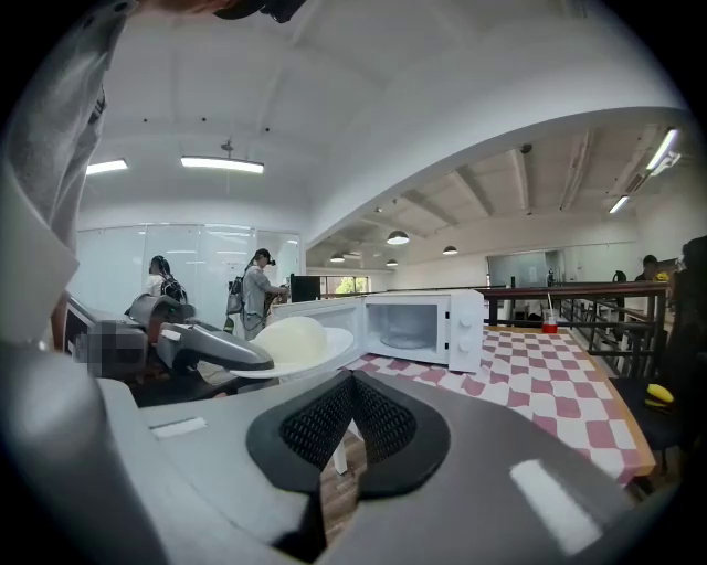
- What's the z-distance of the surface at (210, 238) from the camera, in m?
- ~2.61 metres
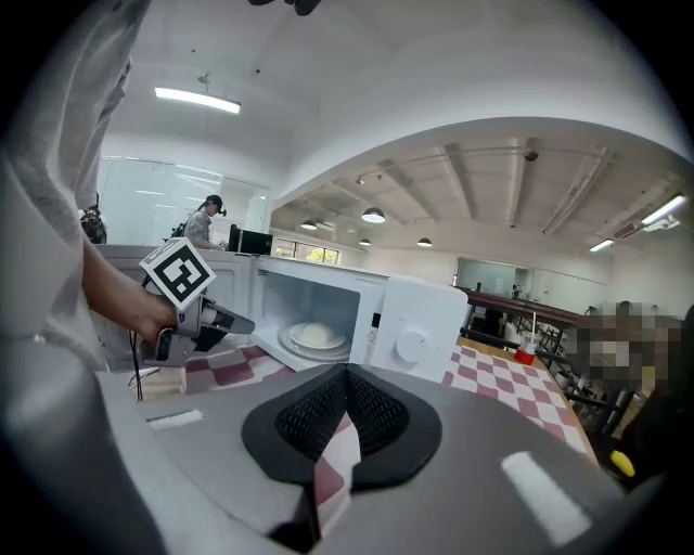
- What's the z-distance of the surface at (365, 355) from the camera, in m?
- ~0.26 metres
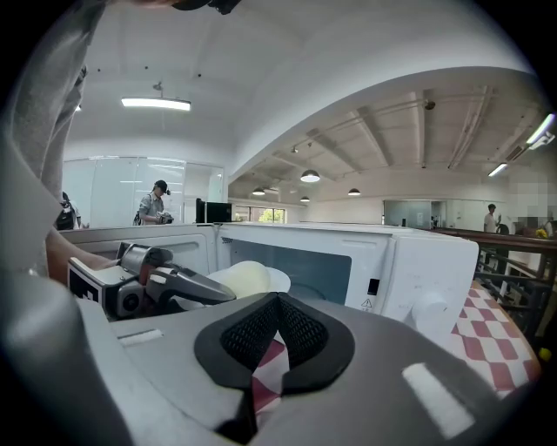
- What's the z-distance of the surface at (170, 175) from the camera, in m?
- ~2.44 metres
